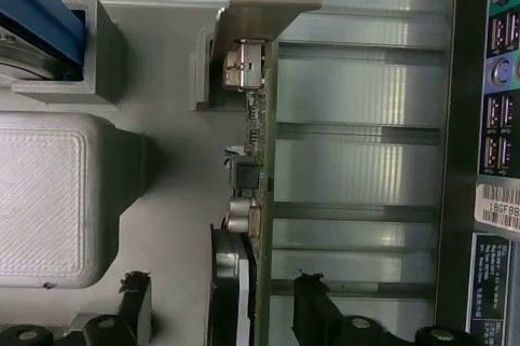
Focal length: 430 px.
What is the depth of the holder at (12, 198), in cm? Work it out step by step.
Physical size ≈ 2.8 cm
Edges: (38, 287), (42, 112)
Size in pixels = sqrt((42 - 38)^2 + (287 - 112)^2) = 175 px
Depth = focal length * physical size / size in pixels = 430 * 2.8 / 175 = 6.9 cm
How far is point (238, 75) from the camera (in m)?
0.131
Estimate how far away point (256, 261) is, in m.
0.132
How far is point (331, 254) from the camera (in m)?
0.213
